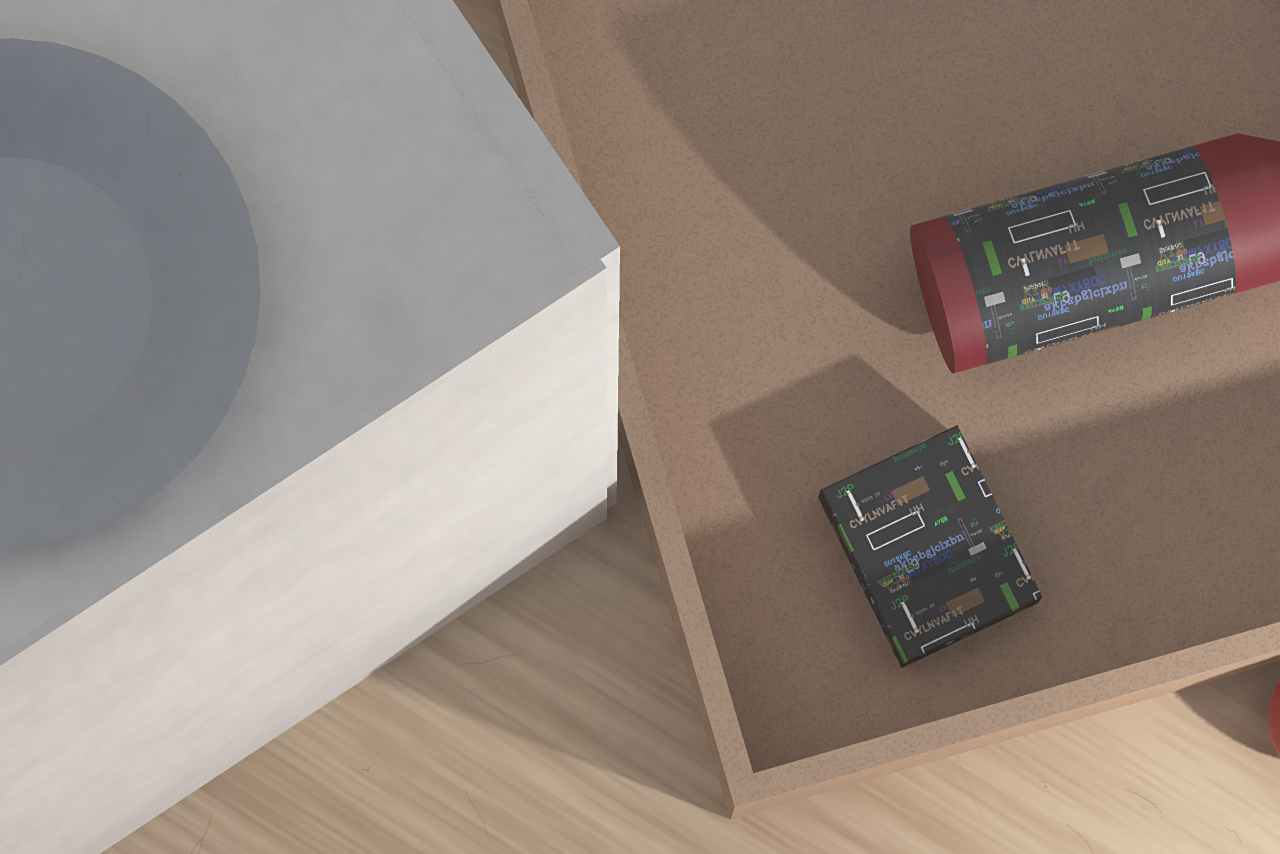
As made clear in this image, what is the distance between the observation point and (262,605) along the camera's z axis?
5.950ft

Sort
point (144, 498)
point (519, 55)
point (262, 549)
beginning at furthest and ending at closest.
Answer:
point (519, 55)
point (262, 549)
point (144, 498)

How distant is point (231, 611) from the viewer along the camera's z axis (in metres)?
1.781

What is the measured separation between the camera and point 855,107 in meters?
2.238

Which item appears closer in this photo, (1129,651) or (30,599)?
(30,599)

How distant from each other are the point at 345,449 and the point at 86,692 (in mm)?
186

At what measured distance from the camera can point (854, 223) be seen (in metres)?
2.230

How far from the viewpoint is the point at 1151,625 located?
7.225ft

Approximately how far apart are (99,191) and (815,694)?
2.215 ft

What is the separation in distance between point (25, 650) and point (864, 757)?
0.614 m

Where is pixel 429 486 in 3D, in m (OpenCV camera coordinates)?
(-0.078, 0.022, 1.800)

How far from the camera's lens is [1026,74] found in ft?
7.352

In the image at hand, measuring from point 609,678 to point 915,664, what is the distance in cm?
13.8

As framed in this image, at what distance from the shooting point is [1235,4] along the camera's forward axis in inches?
88.45

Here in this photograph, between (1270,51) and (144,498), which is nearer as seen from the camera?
(144,498)

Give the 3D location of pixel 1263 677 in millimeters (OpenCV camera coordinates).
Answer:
(282, 113, 2202)

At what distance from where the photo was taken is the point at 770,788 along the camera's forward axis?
2118 millimetres
